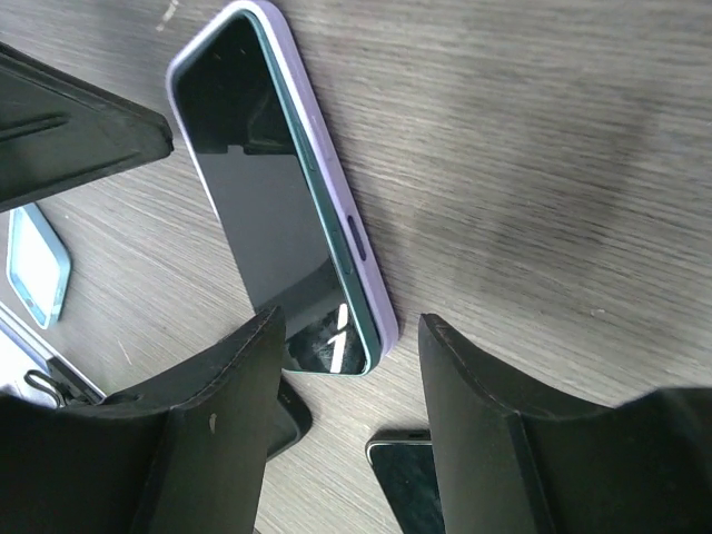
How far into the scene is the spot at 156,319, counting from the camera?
320 millimeters
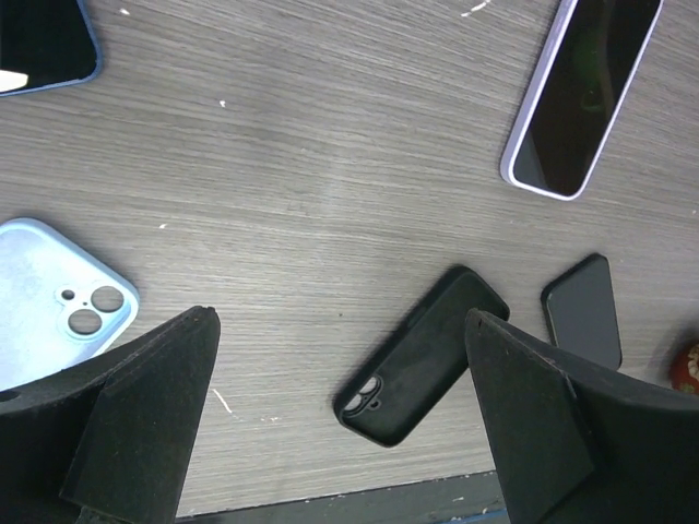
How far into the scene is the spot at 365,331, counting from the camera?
307 millimeters
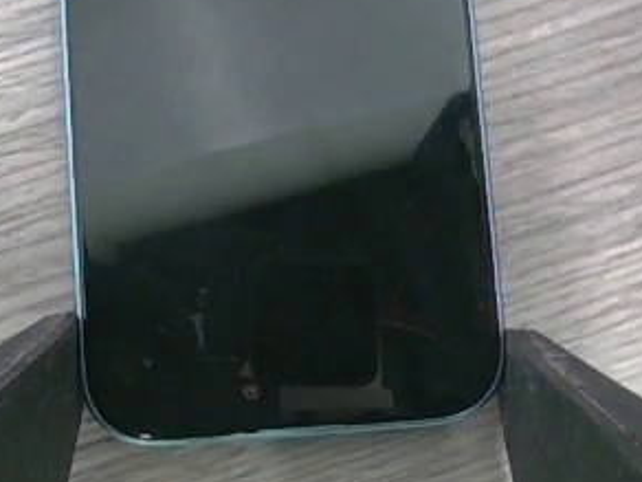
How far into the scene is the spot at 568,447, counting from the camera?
111 millimeters
